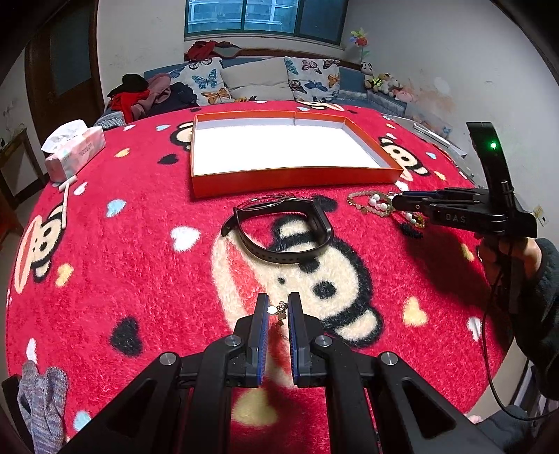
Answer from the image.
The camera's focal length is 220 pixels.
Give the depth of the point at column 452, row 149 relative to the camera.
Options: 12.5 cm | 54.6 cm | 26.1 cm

54.6 cm

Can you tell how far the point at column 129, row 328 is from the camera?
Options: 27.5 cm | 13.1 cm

13.1 cm

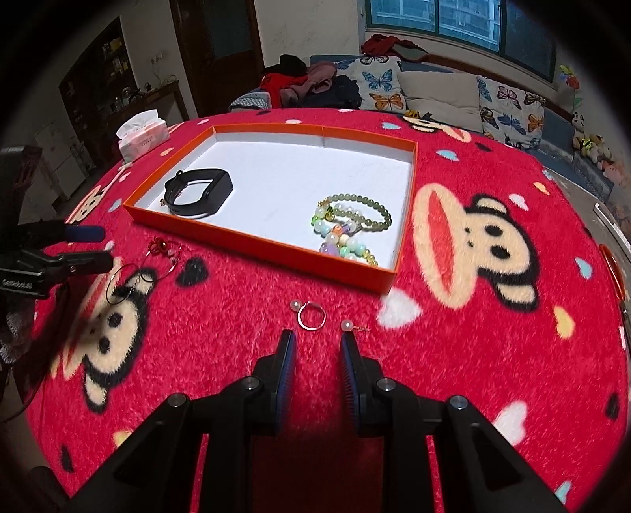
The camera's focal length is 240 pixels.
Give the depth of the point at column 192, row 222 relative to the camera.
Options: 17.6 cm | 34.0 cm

17.6 cm

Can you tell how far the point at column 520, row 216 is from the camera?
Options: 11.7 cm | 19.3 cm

19.3 cm

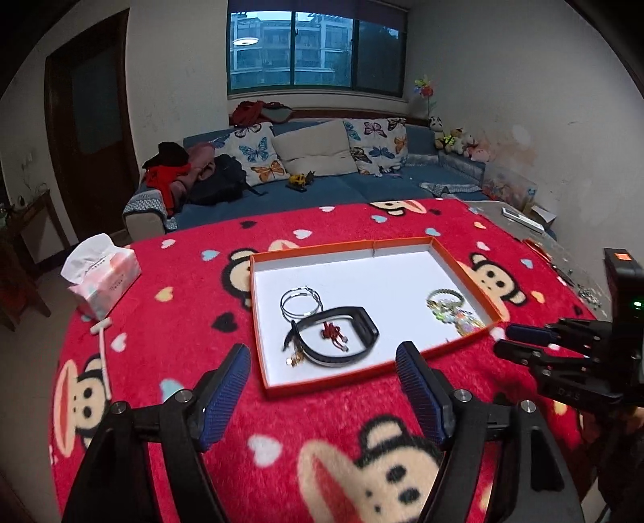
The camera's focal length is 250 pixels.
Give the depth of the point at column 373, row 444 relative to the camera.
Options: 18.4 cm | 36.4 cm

18.4 cm

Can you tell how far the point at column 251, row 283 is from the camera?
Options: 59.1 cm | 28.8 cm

28.8 cm

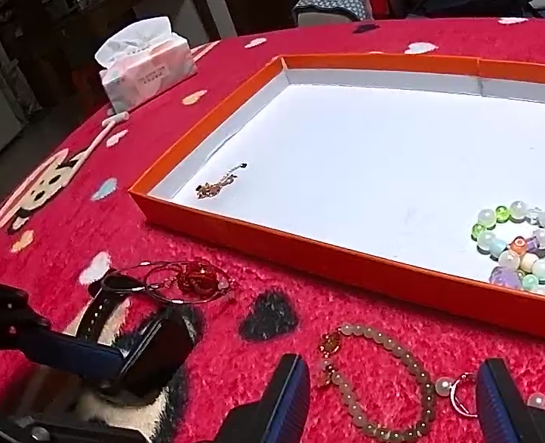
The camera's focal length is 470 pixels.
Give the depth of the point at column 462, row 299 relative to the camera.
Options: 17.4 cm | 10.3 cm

17.4 cm

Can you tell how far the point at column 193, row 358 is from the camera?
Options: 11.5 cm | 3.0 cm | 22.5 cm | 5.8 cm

22.5 cm

